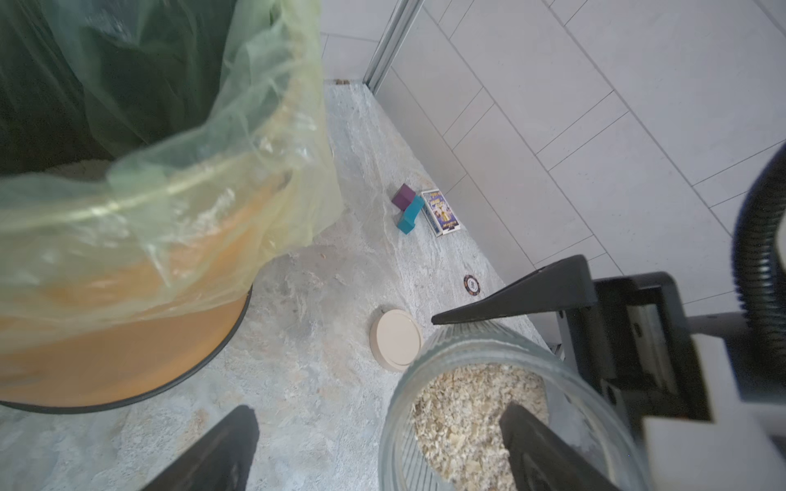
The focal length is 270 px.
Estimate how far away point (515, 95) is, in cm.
50.1
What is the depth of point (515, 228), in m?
0.592
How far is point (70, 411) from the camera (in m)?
0.217
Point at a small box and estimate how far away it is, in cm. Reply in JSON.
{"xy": [438, 212], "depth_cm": 54.5}
